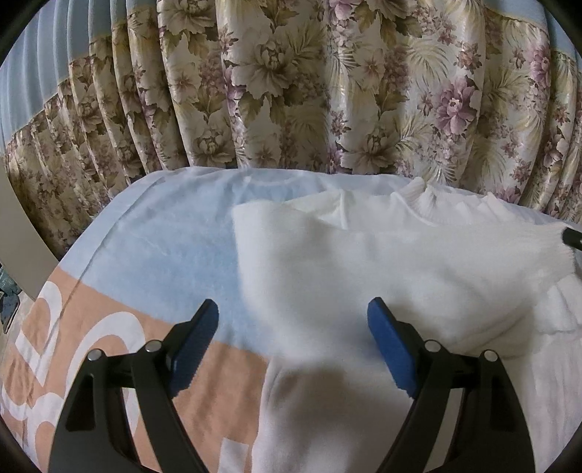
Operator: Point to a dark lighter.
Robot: can't see any dark lighter
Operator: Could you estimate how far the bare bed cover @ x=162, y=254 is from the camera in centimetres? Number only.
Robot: 20.1
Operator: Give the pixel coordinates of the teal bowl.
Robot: no teal bowl in this image
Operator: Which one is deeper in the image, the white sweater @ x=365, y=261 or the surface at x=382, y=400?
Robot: white sweater @ x=365, y=261
